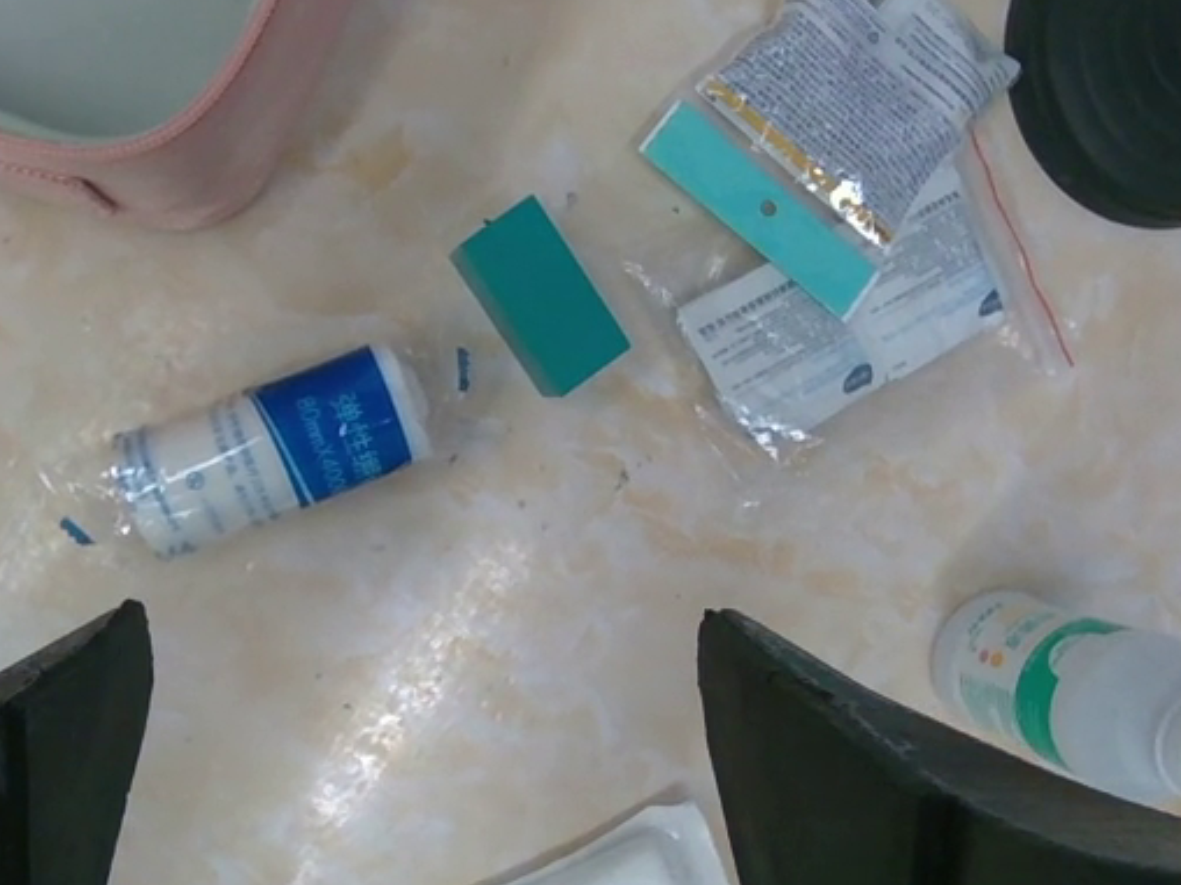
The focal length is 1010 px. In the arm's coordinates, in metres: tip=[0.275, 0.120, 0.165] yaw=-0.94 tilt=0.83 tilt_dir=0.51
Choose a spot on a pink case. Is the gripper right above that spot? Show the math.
Pink case: at (170, 180)
Going straight down, the gripper lands at: (365, 535)
Gap right in the picture ≈ -0.048 m
Gap up in the picture ≈ 0.086 m
Picture right, in the arm's axes = (cos(yaw), sin(yaw)) = (cos(-0.94), sin(-0.94)) = (0.590, -0.808)
Picture up, in the arm's axes = (-sin(yaw), cos(yaw)) = (0.808, 0.590)
Move = gap right · picture right + gap up · picture up = -0.048 · (0.590, -0.808) + 0.086 · (0.808, 0.590) = (0.041, 0.090) m
New position = tip + move = (0.275, 0.120) + (0.041, 0.090) = (0.316, 0.210) m
Length of the move = √(0.041² + 0.090²) = 0.099 m
Lined up (within 0.02 m)? 0.099 ≥ 0.02, so no
